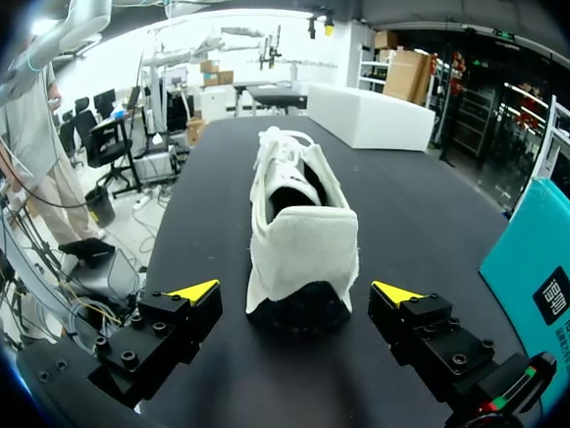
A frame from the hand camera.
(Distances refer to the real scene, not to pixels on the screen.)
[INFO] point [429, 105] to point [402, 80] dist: 0.61 m.
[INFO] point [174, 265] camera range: 0.20 m.
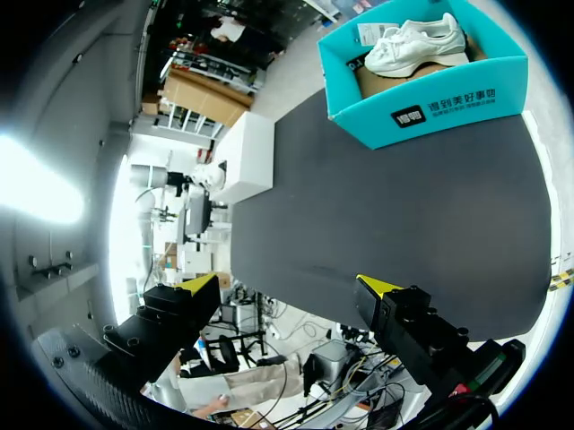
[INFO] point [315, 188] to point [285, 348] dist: 1.88 m.
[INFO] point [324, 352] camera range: 0.93 m.
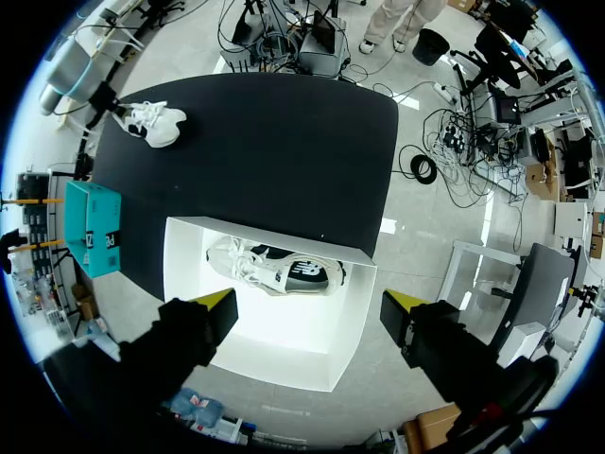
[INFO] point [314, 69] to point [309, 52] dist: 0.15 m.
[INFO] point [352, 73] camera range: 1.11 m.
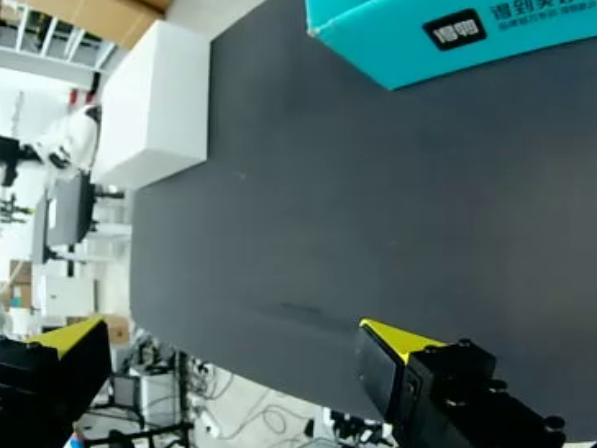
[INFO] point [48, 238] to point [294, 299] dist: 2.49 m.
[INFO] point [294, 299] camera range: 0.49 m.
